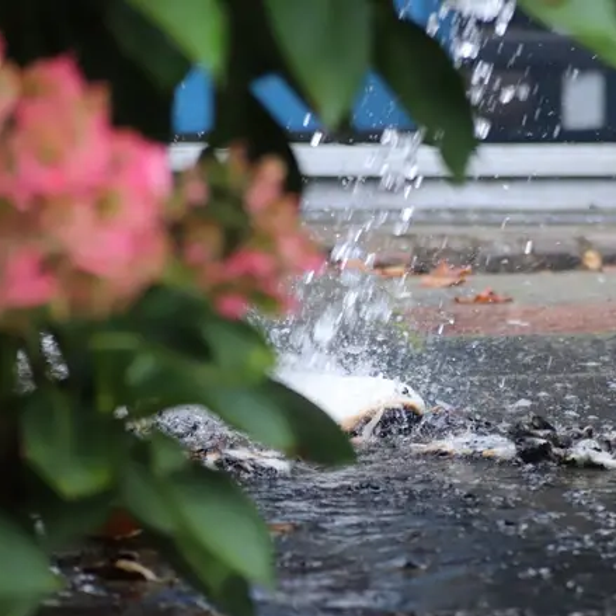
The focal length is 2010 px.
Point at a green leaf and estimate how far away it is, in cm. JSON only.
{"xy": [427, 87], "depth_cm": 129.4}
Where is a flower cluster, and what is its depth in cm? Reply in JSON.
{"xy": [240, 235], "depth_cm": 116.8}
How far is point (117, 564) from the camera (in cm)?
168.7
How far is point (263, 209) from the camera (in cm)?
116.3
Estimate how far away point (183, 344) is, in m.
1.170
